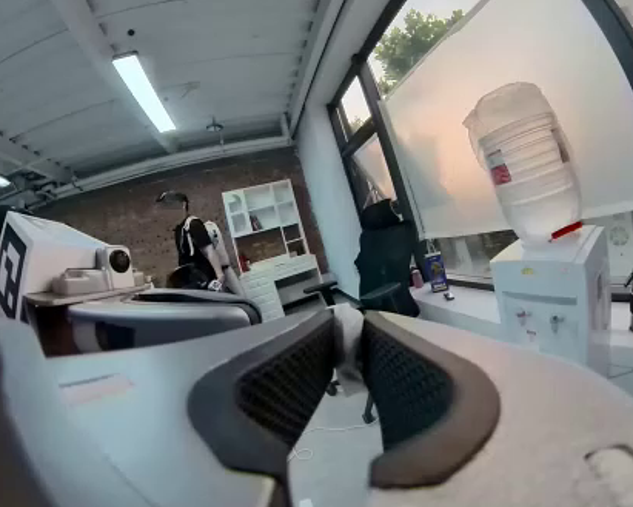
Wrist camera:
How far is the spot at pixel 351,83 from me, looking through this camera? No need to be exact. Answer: 200 centimetres
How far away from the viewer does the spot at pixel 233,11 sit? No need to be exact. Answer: 115 centimetres
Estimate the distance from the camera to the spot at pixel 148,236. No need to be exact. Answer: 302 centimetres
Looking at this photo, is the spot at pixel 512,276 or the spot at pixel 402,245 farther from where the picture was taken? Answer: the spot at pixel 402,245
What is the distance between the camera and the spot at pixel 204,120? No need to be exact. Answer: 258 centimetres
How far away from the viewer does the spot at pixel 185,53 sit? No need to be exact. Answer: 143 centimetres
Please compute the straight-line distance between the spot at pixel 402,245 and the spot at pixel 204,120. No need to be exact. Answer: 285 centimetres
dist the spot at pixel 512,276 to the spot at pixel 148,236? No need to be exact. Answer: 383 centimetres
